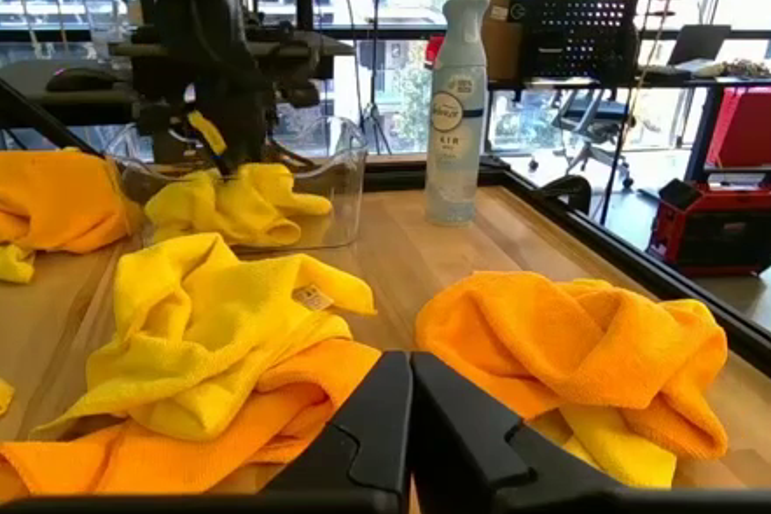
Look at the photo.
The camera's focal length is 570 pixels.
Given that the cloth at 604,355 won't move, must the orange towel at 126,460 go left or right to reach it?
Right
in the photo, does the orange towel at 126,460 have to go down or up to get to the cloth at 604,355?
Up
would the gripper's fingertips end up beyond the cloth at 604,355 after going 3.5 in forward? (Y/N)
N
